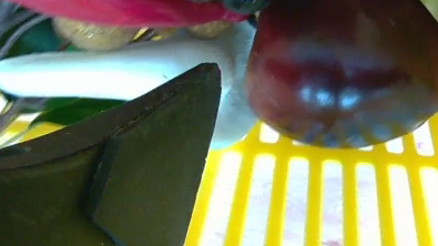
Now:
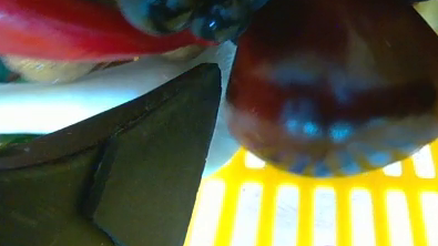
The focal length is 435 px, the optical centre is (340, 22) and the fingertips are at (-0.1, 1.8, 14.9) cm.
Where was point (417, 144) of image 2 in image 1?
[417, 119]
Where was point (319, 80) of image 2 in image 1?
[332, 51]
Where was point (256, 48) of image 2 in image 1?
[275, 25]
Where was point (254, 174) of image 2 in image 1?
[268, 148]
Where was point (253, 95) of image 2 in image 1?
[271, 68]
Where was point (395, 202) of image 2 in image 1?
[397, 179]
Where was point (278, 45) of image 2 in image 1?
[295, 21]
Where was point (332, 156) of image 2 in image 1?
[341, 124]
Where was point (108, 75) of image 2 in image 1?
[145, 48]
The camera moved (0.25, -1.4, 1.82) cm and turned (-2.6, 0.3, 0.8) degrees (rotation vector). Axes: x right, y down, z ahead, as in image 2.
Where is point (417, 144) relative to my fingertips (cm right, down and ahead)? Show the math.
Same point in image 1: (417, 119)
Lens distortion: small
Without the rotation = (417, 119) rotated by (2.6, -0.3, -0.8) degrees = (415, 97)
Parallax in y = 97 - 144 = -47 px
Pixels from centre = 97 - 22 = 75 px
Depth = (focal length * move down - pixels from centre * move ahead) / parallax = (435 * (-1.4) - 75 * 1.82) / (-47) = (-609 - 136.5) / (-47) = -745.5 / (-47) = 15.9 cm
Right of the camera = (x - centre x) * depth / focal length = (417 - 340) * 15.9 / 435 = 2.8 cm
Down from the camera = (y - centre y) * depth / focal length = (144 - 22) * 15.9 / 435 = 4.5 cm
From the fingertips = (right, down, depth) - fingertips = (2.8, 4.5, 15.9) - (-0.1, 1.8, 14.9) = (2.9, 2.7, 1.0) cm
Would the fingertips close on that exact spot? no
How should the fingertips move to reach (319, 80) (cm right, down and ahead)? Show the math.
Same point in image 1: (332, 51)
Lens distortion: small
Without the rotation = (332, 51) rotated by (2.6, -0.3, -0.8) degrees = (330, 31)
Parallax in y = 31 - 80 = -49 px
Pixels from centre = 31 - 22 = 9 px
Depth = (focal length * move down - pixels from centre * move ahead) / parallax = (435 * (-1.4) - 9 * 1.82) / (-49) = (-609 - 16.38) / (-49) = -625.38 / (-49) = 12.8 cm
Right of the camera = (x - centre x) * depth / focal length = (319 - 340) * 12.8 / 435 = -0.6 cm
Down from the camera = (y - centre y) * depth / focal length = (80 - 22) * 12.8 / 435 = 1.7 cm
From the fingertips = (right, down, depth) - fingertips = (-0.6, 1.7, 12.8) - (-0.1, 1.8, 14.9) = (-0.5, -0.1, -2.1) cm
Would the fingertips close on that exact spot? maybe
